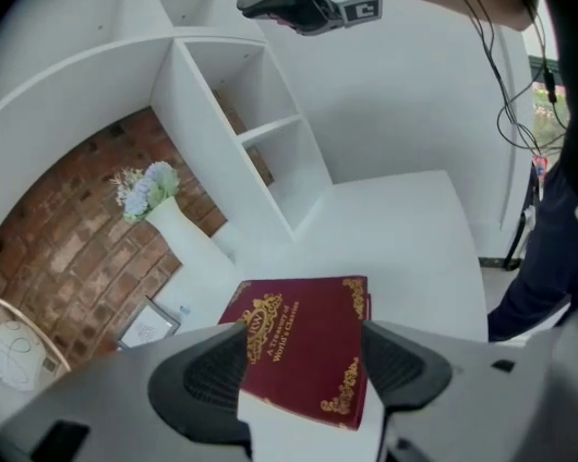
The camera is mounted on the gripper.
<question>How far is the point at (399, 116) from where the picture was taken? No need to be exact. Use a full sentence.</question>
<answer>Relative to the camera, the point at (399, 116) sits at a depth of 21 inches.</answer>
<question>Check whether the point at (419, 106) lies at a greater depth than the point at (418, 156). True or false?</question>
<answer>false</answer>
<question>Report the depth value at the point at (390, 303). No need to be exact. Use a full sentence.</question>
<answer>From where the picture was taken, the point at (390, 303) is about 7 inches away.</answer>
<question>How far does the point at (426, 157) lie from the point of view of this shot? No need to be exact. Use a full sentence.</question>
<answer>From the viewpoint of this photo, the point at (426, 157) is 22 inches away.</answer>
